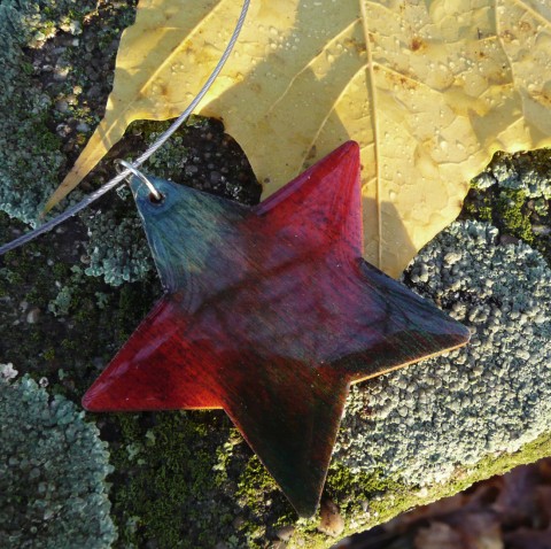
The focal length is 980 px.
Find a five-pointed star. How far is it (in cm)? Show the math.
Position in the image: (269, 317)
Endpoints: (83, 403), (375, 269)
Size in pixels = sqrt((375 - 83)^2 + (403 - 269)^2) = 321 px
Actual size: about 4.7 cm
Distance = focal length * actual size / size in pixels = 980 * 4.7 / 321 = 14.3 cm
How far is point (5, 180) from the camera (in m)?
0.153
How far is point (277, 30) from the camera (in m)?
0.147
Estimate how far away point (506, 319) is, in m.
0.157
